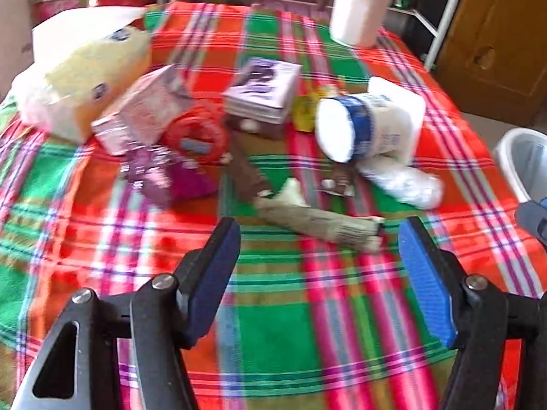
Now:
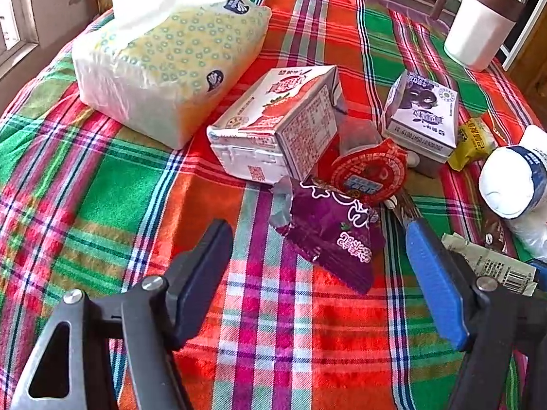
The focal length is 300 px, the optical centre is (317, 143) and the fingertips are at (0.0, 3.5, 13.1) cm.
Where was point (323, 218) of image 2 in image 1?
[139, 163]
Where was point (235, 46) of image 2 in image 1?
[116, 65]
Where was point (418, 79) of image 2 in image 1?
[263, 61]
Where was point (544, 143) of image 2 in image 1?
[382, 90]
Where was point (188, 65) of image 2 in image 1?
[81, 84]
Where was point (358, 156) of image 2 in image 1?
[176, 122]
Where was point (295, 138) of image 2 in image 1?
[136, 115]
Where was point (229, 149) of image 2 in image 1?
[104, 133]
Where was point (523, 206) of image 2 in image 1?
[350, 147]
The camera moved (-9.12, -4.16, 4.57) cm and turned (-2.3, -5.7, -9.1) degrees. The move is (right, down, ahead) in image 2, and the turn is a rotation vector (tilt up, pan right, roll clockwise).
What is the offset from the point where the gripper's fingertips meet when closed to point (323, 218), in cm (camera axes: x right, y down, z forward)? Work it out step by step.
Same point in image 1: (139, 163)
Lens distortion: too large to triangulate
Depth by eye ~ 11.9 cm
Right of the camera = (x - centre x) * depth / focal length = (323 - 317) * 11.9 / 300 = 0.2 cm
Down from the camera = (y - centre y) * depth / focal length = (218 - 143) * 11.9 / 300 = 3.0 cm
From the fingertips = (right, down, depth) - fingertips = (0.2, 3.0, 11.9) - (0.0, 3.5, 13.1) = (0.2, -0.5, -1.2) cm
Between the fingers? yes
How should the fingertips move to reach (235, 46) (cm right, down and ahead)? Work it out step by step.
Same point in image 1: (116, 65)
Lens distortion: too large to triangulate
Depth by eye ~ 18.7 cm
Right of the camera ~ -5.5 cm
Down from the camera ~ -6.4 cm
From the fingertips = (right, down, depth) - fingertips = (-5.5, -6.4, 18.7) - (0.0, 3.5, 13.1) = (-5.5, -9.9, 5.6) cm
Between the fingers? no
